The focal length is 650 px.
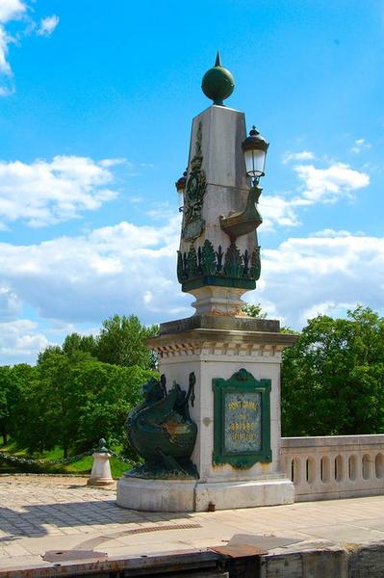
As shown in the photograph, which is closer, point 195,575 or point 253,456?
point 195,575

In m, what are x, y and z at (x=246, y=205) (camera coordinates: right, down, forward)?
(0.89, -1.35, 10.56)

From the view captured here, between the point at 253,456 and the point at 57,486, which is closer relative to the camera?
the point at 253,456

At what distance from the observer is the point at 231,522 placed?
8.84m

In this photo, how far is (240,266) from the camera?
10938 mm

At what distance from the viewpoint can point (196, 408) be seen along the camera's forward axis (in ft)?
32.9

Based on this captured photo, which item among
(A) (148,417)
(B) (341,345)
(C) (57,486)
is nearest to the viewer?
(A) (148,417)

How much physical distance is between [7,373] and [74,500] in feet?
149

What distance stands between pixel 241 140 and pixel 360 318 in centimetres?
2201

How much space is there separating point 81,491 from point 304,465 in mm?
4648

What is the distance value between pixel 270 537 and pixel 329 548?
0.76 meters

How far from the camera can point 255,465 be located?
10359 millimetres

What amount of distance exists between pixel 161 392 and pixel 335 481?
3.45m

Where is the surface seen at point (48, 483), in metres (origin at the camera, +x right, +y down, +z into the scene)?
(-3.92, 5.31, 17.86)

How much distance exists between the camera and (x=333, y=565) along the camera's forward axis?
24.0ft

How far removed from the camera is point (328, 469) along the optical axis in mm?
11203

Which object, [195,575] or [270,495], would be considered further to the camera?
[270,495]

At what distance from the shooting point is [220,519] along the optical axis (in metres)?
9.05

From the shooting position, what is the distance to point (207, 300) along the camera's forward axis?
10891 millimetres

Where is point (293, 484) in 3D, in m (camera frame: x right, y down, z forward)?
(1.65, 3.19, 10.67)

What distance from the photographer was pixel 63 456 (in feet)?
125

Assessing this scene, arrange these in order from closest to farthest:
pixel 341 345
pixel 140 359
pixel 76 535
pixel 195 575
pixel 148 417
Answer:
pixel 195 575, pixel 76 535, pixel 148 417, pixel 341 345, pixel 140 359

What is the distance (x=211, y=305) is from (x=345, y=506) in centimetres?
387
